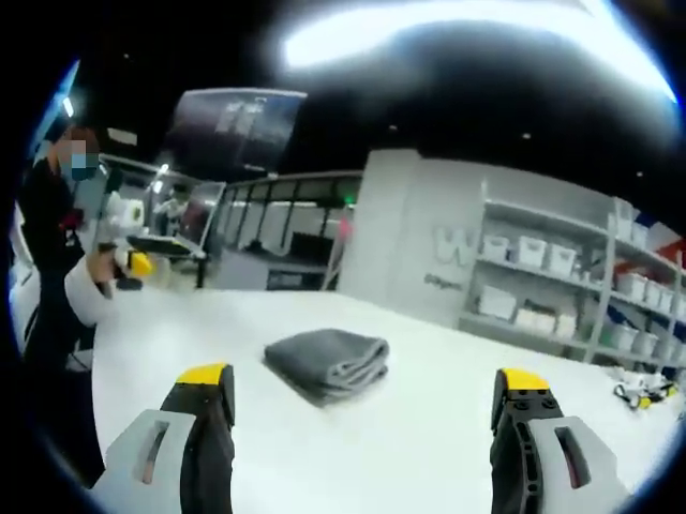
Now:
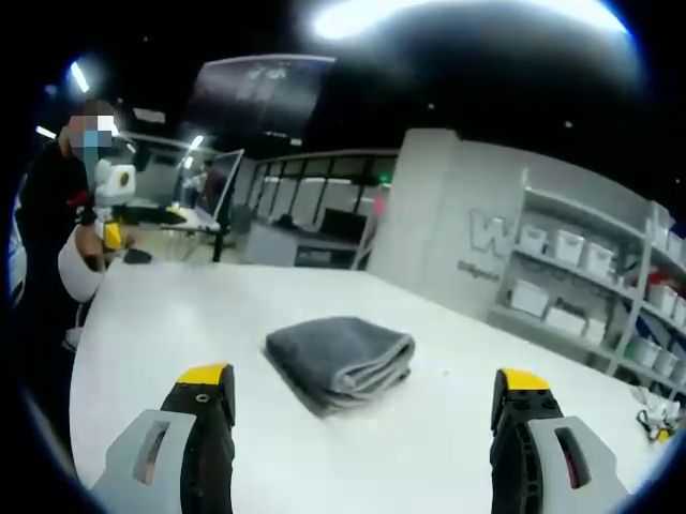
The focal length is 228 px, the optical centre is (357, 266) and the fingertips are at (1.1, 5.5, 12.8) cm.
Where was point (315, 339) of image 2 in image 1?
[307, 346]
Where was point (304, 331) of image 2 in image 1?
[296, 341]
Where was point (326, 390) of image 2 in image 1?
[321, 383]
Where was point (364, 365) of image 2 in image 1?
[350, 363]
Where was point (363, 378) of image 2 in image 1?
[350, 373]
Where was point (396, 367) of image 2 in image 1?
[375, 365]
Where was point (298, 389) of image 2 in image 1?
[297, 387]
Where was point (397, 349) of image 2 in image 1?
[374, 350]
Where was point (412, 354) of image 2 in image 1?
[387, 354]
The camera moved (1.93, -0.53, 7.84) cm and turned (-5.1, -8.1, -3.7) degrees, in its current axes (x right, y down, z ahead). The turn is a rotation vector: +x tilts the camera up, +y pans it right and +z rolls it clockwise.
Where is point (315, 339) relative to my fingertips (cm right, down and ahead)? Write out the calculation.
In image 1: (307, 346)
Lens distortion: too large to triangulate
Estimated depth ≈ 32.2 cm
Right of the camera ≈ -6.3 cm
Down from the camera ≈ 10.9 cm
From the fingertips = (right, down, depth) - fingertips = (-6.3, 10.9, 32.2) - (1.1, 5.5, 12.8) = (-7.4, 5.4, 19.4) cm
Between the fingers? no
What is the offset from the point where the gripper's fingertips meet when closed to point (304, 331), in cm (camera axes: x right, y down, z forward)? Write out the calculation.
In image 1: (296, 341)
Lens distortion: too large to triangulate
Estimated depth ≈ 33.8 cm
Right of the camera ≈ -8.2 cm
Down from the camera ≈ 10.1 cm
From the fingertips = (right, down, depth) - fingertips = (-8.2, 10.1, 33.8) - (1.1, 5.5, 12.8) = (-9.3, 4.6, 21.0) cm
Between the fingers? no
